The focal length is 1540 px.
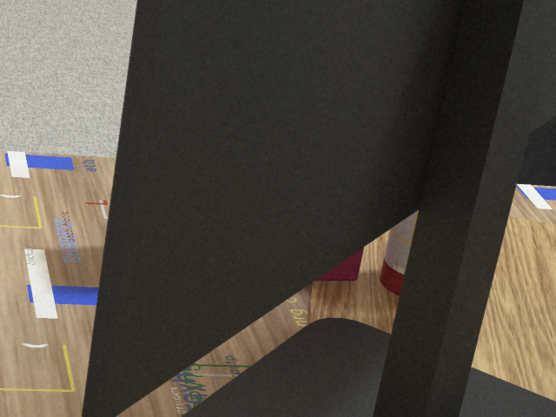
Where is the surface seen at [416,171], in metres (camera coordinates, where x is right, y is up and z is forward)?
(0.061, 0.016, 0.674)

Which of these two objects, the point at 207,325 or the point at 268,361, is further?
the point at 268,361

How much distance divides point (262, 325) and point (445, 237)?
0.224 m

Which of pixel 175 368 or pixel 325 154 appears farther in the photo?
pixel 325 154

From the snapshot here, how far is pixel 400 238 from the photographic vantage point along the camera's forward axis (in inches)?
36.79

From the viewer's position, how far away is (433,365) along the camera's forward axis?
0.708m

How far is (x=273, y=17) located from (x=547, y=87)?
346mm

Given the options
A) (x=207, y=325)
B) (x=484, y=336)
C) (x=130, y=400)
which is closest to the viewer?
(x=130, y=400)

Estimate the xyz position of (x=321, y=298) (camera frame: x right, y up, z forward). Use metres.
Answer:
(0.026, -0.054, 0.925)

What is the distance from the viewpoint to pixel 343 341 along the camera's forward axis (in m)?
0.858

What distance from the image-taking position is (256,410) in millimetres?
776

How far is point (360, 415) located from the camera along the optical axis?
78.9 cm

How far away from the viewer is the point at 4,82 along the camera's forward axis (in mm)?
2941

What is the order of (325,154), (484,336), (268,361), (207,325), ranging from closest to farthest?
1. (207,325)
2. (325,154)
3. (268,361)
4. (484,336)

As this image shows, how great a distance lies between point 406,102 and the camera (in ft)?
2.078

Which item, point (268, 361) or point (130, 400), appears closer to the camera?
point (130, 400)

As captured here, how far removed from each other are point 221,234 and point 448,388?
0.253 m

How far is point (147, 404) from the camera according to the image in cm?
78.9

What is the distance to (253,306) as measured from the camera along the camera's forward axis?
56.5cm

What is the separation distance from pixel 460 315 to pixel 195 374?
0.173m

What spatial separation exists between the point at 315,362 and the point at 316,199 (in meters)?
0.263

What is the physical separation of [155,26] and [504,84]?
9.95 inches

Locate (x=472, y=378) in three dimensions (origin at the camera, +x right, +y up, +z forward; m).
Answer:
(0.106, -0.093, 0.844)
